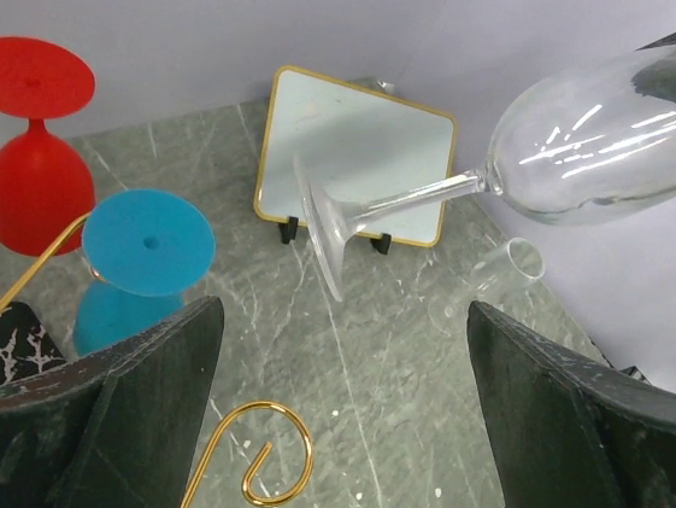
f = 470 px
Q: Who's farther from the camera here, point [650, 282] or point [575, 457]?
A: point [650, 282]
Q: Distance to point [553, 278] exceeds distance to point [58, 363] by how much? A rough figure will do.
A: approximately 38 centimeters
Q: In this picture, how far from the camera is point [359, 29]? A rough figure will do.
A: approximately 78 centimeters
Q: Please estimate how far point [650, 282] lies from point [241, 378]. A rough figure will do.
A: approximately 66 centimeters
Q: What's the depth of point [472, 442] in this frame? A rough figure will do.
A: approximately 63 centimeters
